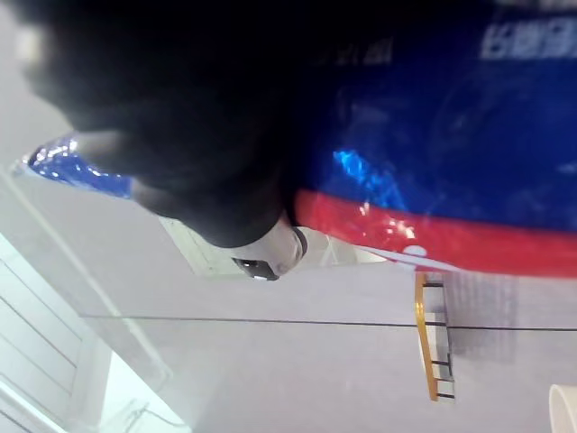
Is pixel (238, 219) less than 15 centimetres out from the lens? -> Yes
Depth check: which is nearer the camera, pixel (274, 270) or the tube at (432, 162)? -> The tube at (432, 162)
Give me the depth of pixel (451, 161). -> 6.2 centimetres
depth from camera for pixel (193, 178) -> 6.6 centimetres
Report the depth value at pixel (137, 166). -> 6.3 centimetres
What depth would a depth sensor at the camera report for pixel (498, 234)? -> 6.6 centimetres
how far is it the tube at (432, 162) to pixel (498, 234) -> 2.4 centimetres
